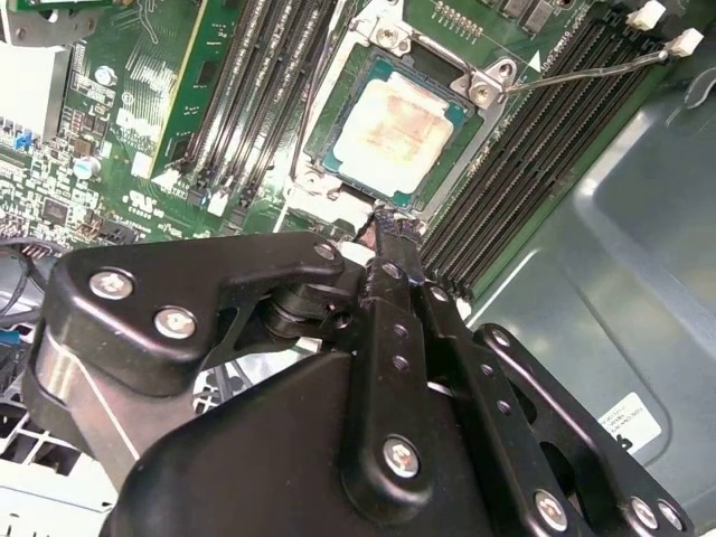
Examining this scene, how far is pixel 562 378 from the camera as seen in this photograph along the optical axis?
177 millimetres

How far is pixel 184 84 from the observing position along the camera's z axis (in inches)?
6.31

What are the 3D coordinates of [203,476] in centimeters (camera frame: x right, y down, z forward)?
(-1.8, 2.5, 5.3)

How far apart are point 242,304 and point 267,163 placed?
0.13 m

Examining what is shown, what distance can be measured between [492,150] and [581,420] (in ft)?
0.45

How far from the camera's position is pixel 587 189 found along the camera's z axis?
0.692ft

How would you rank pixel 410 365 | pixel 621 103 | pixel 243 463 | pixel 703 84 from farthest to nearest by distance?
pixel 621 103 → pixel 703 84 → pixel 410 365 → pixel 243 463

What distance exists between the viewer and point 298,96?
191mm

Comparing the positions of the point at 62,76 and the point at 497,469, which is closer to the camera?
the point at 497,469

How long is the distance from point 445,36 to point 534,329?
0.437ft

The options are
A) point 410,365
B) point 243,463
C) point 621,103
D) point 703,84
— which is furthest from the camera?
point 621,103

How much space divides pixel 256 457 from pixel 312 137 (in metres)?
0.16

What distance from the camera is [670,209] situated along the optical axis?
0.549ft

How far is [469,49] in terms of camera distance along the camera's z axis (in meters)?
0.18

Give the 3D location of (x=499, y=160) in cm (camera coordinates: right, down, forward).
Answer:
(6.6, -4.9, 20.5)

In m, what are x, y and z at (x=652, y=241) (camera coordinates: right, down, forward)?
(0.113, -0.010, 0.168)

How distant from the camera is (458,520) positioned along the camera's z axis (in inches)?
2.52

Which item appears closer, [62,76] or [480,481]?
[480,481]

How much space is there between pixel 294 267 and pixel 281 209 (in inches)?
4.91

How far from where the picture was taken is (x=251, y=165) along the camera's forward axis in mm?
207

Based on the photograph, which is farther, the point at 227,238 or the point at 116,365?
the point at 227,238

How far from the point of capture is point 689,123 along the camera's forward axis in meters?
0.17

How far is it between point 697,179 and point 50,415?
20.6cm
